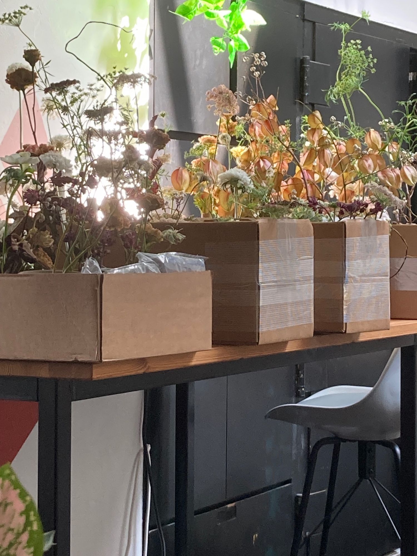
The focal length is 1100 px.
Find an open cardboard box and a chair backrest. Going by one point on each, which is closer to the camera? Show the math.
Open cardboard box: pixel (255, 277), depth: about 271.0 cm
Chair backrest: pixel (386, 396), depth: about 356.2 cm
Compare the depths: 271.0 < 356.2
Closer: open cardboard box
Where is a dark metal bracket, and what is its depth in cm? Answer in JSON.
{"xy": [314, 81], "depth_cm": 435.3}
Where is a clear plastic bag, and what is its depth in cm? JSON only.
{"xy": [150, 264], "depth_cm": 247.4}
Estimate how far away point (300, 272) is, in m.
2.819
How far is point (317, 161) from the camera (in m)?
3.270
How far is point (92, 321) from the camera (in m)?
2.327
